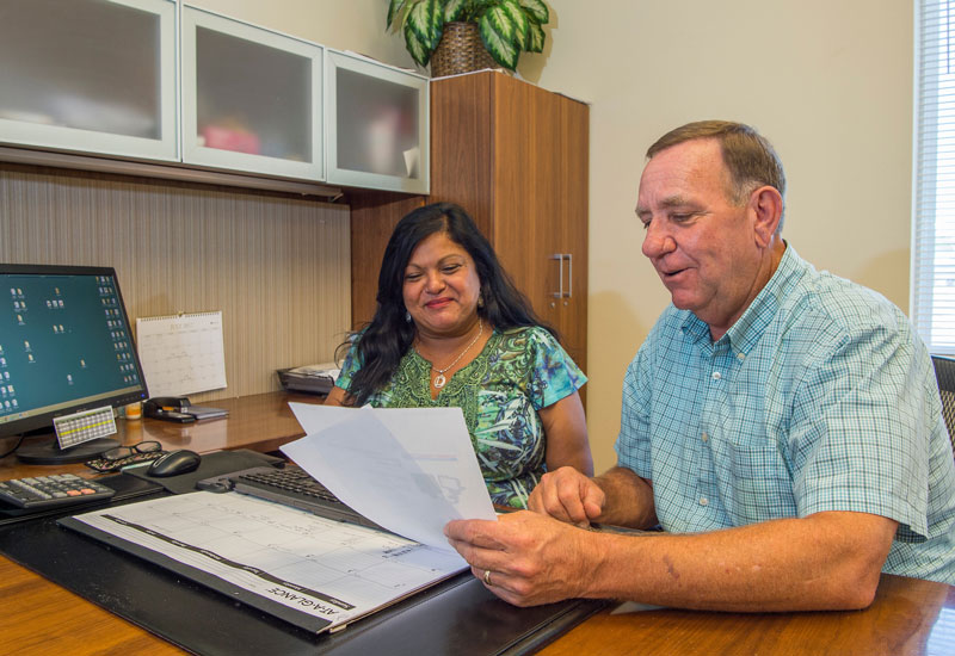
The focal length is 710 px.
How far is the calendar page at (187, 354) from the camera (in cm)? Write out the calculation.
Opposite edges: (138, 353), (224, 353)
True span ≈ 28.1 cm
Span in the image = 224 − 138 = 86 px
Distance from the camera = focal length × true span / span in the image = 710 × 28.1 / 86 = 232.0 cm
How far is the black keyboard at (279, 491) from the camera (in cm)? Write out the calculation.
Opposite edges: (195, 486), (386, 530)
True span ≈ 32.6 cm
Span in the image = √((386 − 195)² + (530 − 486)²) = 196 px
Distance from the camera = focal length × true span / span in the image = 710 × 32.6 / 196 = 118.1 cm
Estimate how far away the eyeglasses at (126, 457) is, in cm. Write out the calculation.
Opposite edges: (85, 465), (164, 448)
True span ≈ 17.1 cm
Span in the image = √((164 − 85)² + (465 − 448)²) = 81 px
Distance from the camera = focal length × true span / span in the image = 710 × 17.1 / 81 = 149.9 cm
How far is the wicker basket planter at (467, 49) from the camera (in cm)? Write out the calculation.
Opposite edges: (429, 65), (498, 65)
True span ≈ 26.4 cm
Span in the image = 498 − 429 = 69 px
Distance from the camera = focal length × true span / span in the image = 710 × 26.4 / 69 = 271.7 cm
